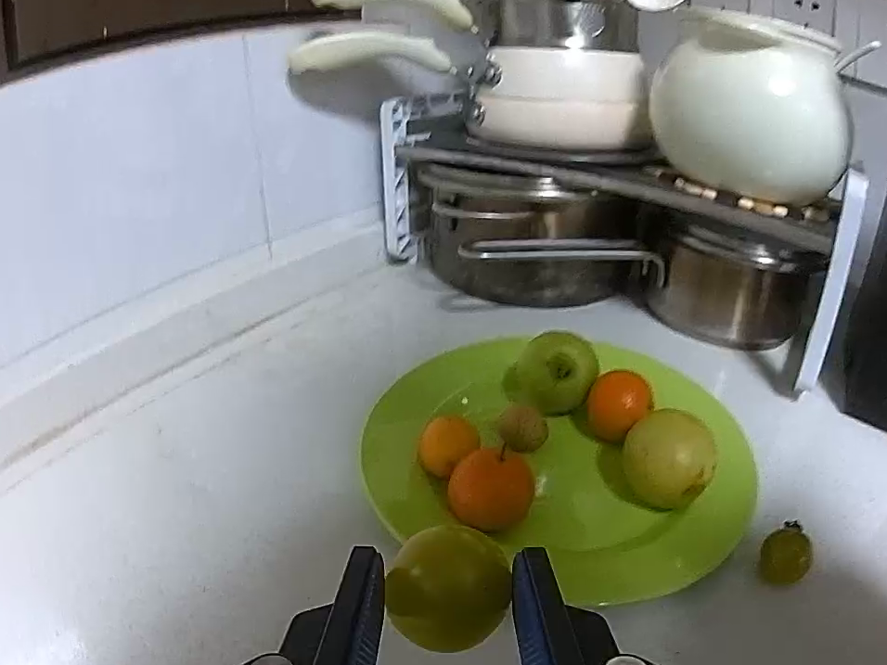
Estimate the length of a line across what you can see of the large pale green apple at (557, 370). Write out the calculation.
True size ≈ 4.5 cm
Endpoints: (525, 347), (587, 393)
Apparent size = √((587 - 525)² + (393 - 347)²) = 77 px
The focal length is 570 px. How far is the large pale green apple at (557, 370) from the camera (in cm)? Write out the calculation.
Depth = focal length × true size / apparent size = 570 × 4.5 / 77 = 33.3 cm
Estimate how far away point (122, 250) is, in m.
0.35
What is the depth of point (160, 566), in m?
0.26
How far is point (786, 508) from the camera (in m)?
0.28
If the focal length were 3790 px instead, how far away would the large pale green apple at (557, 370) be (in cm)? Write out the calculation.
Depth = focal length × true size / apparent size = 3790 × 4.5 / 77 = 221.5 cm
